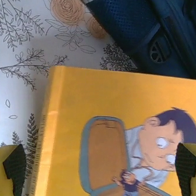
Compute the distance along the gripper's forward axis from the finger tips to the yellow cover seen at (141, 129). (Unit: centimetres) Round it. Just the number. 5
